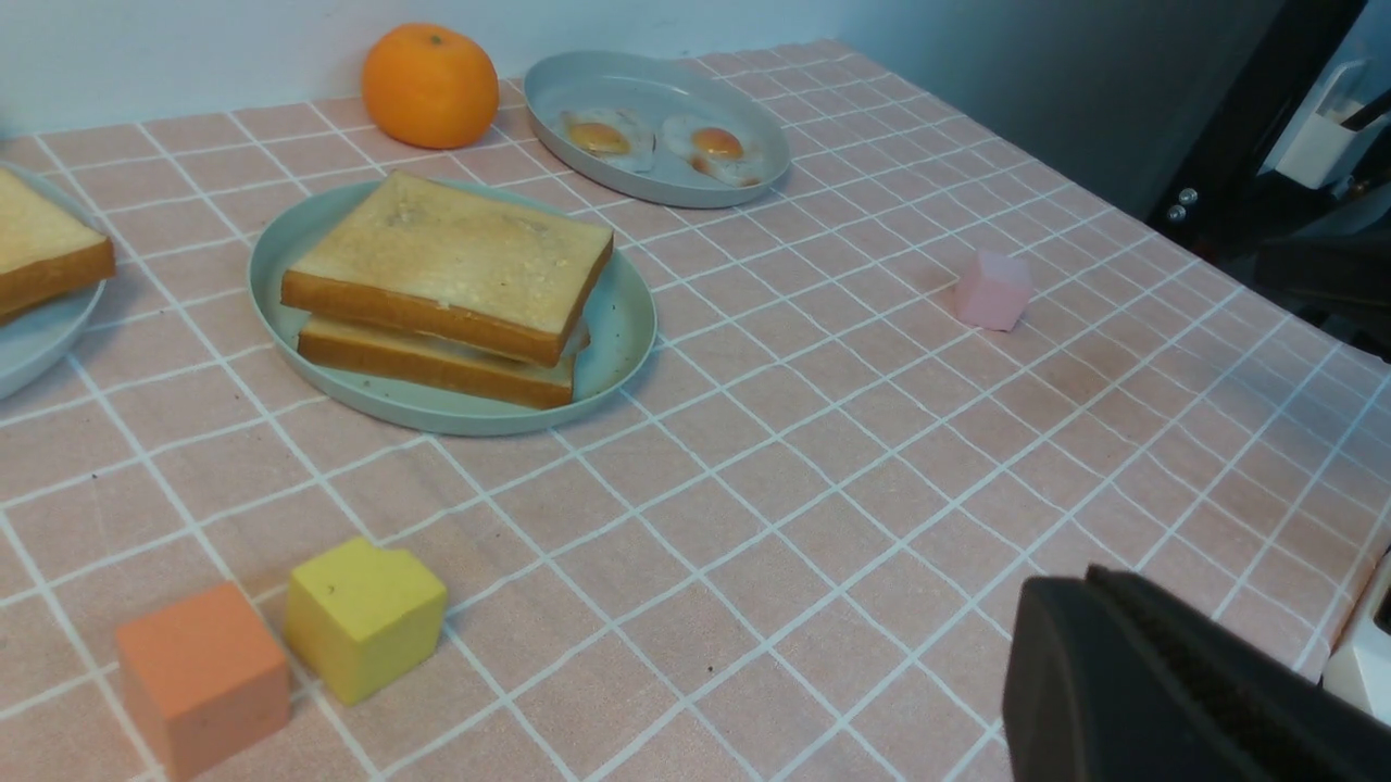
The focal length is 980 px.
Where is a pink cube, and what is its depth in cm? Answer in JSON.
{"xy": [992, 289], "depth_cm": 59.4}
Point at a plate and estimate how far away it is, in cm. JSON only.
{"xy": [581, 79], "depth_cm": 69.8}
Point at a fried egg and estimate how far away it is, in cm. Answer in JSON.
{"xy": [605, 131], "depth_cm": 65.4}
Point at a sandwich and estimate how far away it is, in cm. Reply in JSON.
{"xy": [55, 253], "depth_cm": 38.5}
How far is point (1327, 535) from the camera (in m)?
0.545
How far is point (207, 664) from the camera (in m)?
0.278
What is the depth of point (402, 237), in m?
0.444
